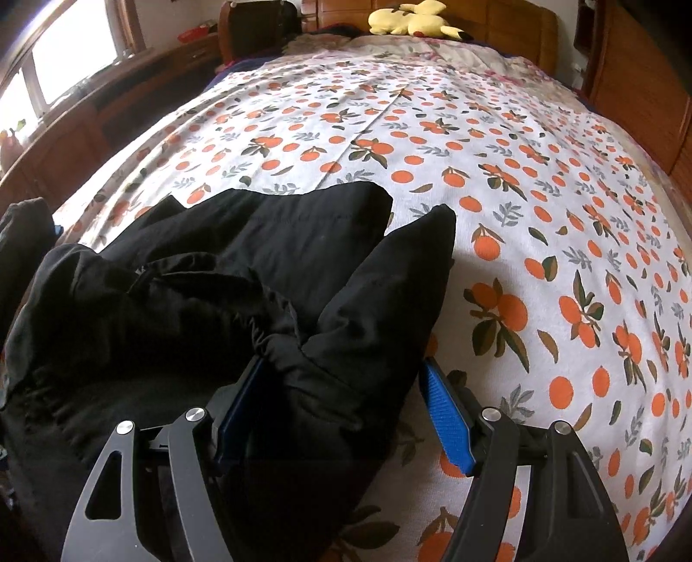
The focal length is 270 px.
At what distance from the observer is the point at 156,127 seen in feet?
1.51

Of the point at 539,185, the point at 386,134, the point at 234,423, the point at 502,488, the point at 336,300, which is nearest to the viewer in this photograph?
the point at 502,488

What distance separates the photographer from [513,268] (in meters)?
0.16

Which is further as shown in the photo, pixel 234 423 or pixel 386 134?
pixel 386 134

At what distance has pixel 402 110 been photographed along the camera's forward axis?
0.32 m

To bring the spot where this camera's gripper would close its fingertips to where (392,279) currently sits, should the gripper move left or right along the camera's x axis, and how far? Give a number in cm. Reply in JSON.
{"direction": "right", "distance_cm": 1.9}

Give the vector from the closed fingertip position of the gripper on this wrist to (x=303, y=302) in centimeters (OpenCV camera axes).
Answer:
(-2.3, -3.2, 0.5)

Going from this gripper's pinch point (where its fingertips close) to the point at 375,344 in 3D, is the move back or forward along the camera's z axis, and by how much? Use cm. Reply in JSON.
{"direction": "back", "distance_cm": 2.6}

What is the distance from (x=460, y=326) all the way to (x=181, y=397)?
0.16m

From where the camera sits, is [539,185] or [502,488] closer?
[502,488]

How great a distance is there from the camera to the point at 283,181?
9.11 inches

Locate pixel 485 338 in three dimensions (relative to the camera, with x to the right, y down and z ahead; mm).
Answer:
(81, 26, 139)

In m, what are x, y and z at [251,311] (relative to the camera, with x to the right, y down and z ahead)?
(-0.050, 0.009, 0.134)

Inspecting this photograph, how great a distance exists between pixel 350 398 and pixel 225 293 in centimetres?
8.9

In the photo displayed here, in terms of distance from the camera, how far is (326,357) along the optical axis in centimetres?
10.2

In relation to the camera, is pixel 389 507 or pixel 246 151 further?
pixel 246 151

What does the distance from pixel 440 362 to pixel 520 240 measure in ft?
0.41

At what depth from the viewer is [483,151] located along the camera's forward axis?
25.0 cm

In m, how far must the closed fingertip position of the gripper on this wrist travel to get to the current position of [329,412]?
0.04

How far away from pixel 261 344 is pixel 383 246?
0.248 ft

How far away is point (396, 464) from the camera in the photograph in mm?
104

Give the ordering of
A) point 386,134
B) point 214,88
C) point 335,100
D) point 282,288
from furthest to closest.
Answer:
point 214,88 → point 335,100 → point 386,134 → point 282,288

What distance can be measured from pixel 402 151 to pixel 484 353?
21.8 cm

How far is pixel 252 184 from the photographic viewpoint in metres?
0.23

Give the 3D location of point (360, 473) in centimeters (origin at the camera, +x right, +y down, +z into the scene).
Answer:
(0.5, 7.3, 9.0)

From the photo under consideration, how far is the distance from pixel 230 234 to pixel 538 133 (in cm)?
47.3

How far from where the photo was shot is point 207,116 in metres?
0.35
